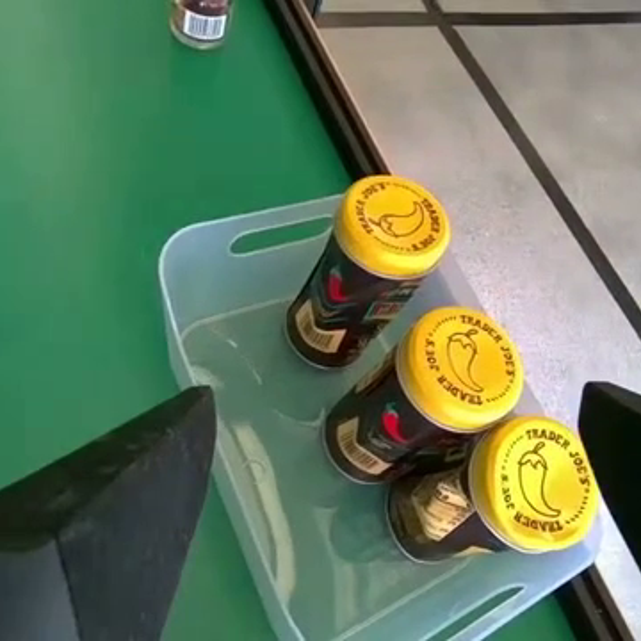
The yellow lid at (392, 225) less wide than 2 cm? Yes or no?
No
